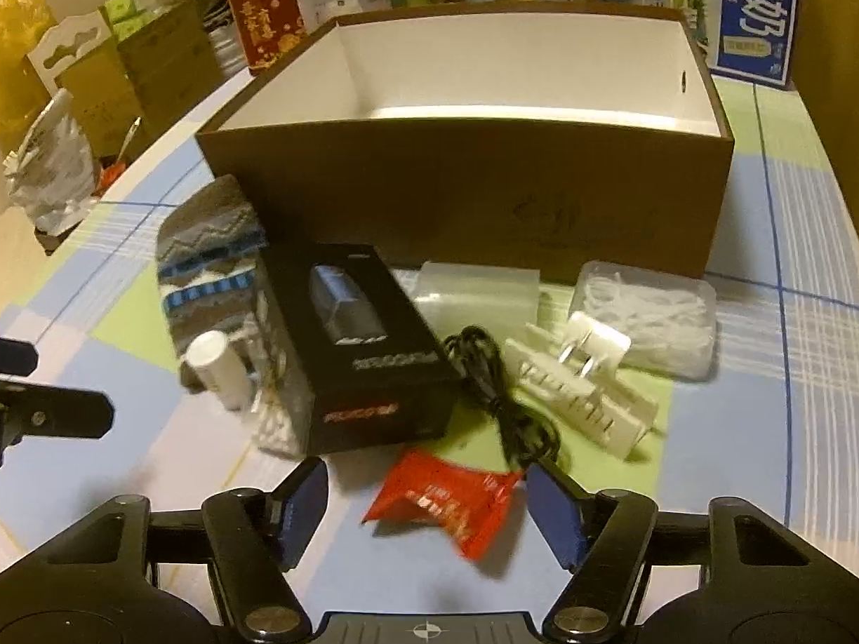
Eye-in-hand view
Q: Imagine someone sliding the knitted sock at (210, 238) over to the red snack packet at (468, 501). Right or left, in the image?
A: right
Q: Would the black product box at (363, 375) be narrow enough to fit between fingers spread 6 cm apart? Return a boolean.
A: false
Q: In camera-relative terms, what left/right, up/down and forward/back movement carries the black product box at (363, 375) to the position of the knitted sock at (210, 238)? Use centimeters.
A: left: 12.2 cm, then up: 8.7 cm, then forward: 10.4 cm
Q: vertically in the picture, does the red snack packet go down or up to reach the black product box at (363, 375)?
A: up
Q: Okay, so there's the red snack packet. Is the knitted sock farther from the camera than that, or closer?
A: farther
